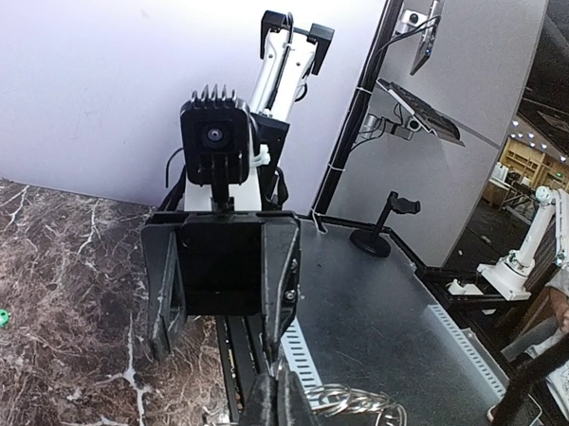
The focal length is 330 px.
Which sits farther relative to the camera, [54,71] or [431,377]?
[54,71]

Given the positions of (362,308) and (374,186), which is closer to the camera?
(362,308)

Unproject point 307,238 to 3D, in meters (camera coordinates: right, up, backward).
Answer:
(0.054, -0.058, -0.755)

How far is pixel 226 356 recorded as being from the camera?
38.2 cm

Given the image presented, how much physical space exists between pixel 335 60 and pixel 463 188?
880 mm

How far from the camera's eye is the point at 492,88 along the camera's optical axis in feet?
3.445

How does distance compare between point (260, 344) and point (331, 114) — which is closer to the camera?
point (260, 344)

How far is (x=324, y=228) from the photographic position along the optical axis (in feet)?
2.702

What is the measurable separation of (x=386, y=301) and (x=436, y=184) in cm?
74.1

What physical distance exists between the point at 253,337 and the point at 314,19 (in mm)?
631

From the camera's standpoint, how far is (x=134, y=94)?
60.3 cm

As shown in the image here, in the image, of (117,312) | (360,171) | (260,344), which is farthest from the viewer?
(360,171)

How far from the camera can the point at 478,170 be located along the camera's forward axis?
47.90 inches

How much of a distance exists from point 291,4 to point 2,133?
0.722m

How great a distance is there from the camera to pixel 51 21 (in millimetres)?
473

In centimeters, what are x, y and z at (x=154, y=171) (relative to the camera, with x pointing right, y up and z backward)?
(-29.6, 9.4, -69.6)

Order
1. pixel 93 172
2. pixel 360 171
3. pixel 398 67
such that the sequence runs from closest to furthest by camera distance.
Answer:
pixel 93 172 < pixel 398 67 < pixel 360 171

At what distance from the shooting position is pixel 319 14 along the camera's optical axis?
61.5cm

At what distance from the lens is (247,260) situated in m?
0.202

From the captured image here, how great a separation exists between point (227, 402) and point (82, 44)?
2.282 ft

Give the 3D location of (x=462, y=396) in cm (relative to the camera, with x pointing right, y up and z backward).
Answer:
(29.0, -29.4, -41.5)

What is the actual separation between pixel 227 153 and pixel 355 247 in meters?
0.659

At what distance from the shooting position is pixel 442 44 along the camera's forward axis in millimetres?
911
